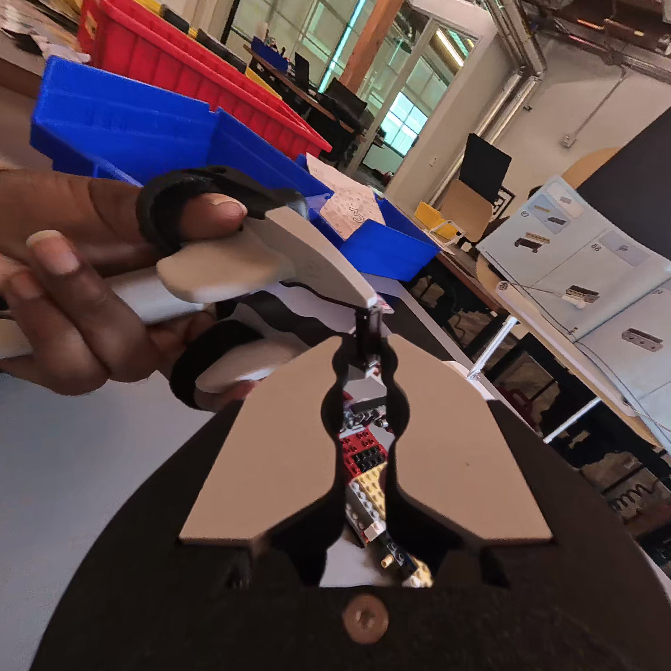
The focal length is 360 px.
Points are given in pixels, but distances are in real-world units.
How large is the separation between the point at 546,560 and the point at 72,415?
0.815 feet

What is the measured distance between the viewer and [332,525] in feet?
0.231

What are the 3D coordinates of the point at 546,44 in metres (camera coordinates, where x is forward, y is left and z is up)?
(4.522, -2.620, 3.500)

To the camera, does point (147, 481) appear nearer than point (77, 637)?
No

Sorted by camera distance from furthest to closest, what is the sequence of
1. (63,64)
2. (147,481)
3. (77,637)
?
(63,64), (147,481), (77,637)

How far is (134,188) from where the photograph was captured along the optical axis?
0.545ft

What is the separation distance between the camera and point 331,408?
0.319ft

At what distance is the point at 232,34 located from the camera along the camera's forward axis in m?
4.569

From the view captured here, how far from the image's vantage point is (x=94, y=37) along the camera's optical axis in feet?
2.061

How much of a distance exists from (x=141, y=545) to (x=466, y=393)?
78 mm

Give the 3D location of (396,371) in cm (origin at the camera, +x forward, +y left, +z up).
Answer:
(10.6, -1.9, -1.2)

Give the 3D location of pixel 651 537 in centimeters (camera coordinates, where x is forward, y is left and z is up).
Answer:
(145.1, -144.4, -92.1)

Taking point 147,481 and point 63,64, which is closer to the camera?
point 147,481

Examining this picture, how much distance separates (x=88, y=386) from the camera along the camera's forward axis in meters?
0.157

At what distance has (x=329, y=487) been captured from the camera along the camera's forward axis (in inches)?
2.75

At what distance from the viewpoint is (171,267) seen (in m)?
0.132

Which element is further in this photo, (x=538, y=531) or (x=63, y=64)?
(x=63, y=64)

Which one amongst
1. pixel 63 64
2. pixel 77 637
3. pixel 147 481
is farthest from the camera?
pixel 63 64

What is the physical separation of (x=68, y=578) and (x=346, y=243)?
542 millimetres

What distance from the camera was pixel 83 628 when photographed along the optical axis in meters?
0.052

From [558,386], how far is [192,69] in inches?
136.93

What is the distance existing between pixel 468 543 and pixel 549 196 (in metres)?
0.509

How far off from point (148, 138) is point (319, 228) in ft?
0.871
